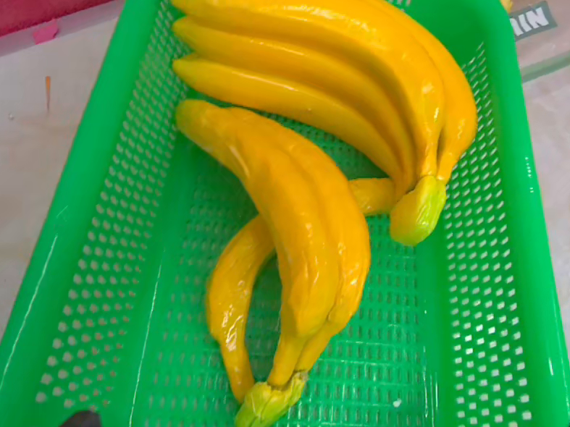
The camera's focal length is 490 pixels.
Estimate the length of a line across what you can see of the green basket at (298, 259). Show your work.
True size ≈ 26.3 cm
Edges: (31, 261), (549, 259)
Apparent size = √((549 - 31)² + (261 - 259)²) = 518 px
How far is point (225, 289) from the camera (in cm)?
30.0
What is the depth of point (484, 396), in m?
0.276
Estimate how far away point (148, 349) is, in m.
0.305
